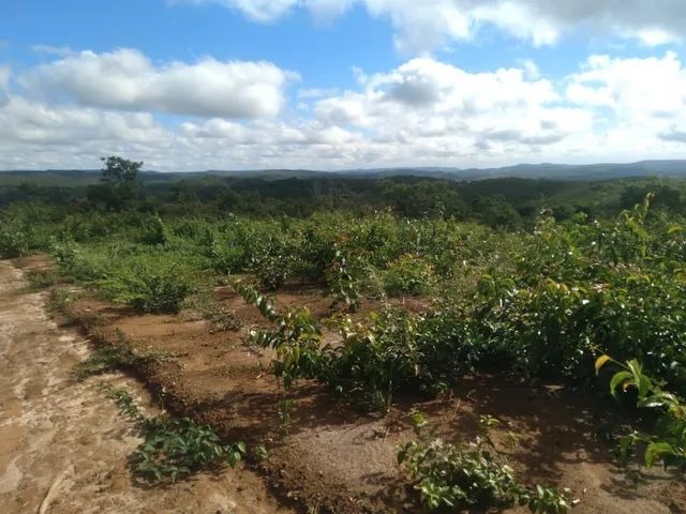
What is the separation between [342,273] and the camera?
21.7 ft

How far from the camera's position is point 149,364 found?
4762mm

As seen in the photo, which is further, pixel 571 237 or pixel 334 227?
pixel 334 227

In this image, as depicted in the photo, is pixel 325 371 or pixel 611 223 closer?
pixel 325 371

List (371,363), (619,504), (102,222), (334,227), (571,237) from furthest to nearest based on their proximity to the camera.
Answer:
(102,222) → (334,227) → (571,237) → (371,363) → (619,504)

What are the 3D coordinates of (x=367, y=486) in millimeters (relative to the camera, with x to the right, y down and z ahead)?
(133, 1265, 2822)

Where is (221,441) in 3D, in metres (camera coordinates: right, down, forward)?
(-0.81, 1.23, 3.41)

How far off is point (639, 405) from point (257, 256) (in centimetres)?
718

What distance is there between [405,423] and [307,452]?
0.68 metres

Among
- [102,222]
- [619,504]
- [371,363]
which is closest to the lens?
[619,504]

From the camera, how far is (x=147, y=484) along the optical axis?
9.87 feet

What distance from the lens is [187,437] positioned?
3.35 meters

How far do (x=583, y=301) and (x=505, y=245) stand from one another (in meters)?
5.05

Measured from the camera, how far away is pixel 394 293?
6.77m

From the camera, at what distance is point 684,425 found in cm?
192

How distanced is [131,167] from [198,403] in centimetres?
5624

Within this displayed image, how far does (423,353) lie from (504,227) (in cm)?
1133

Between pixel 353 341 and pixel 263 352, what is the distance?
63.1 inches

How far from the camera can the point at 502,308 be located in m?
4.02

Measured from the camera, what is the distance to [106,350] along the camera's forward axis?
5.24 m

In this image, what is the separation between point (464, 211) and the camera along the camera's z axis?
2075 cm

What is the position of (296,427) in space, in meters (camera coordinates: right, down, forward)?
(-0.31, 1.15, 3.45)
